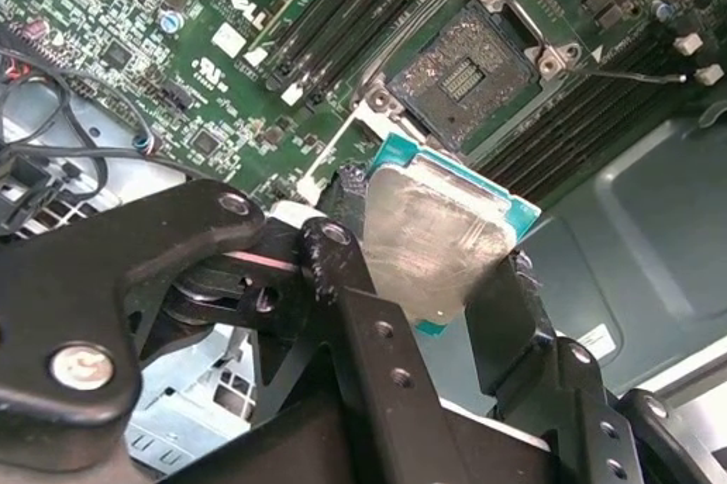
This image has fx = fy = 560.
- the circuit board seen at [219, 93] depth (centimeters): 28.7
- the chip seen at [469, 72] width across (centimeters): 5.7
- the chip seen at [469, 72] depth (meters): 0.277
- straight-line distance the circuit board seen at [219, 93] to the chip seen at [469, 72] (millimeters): 128
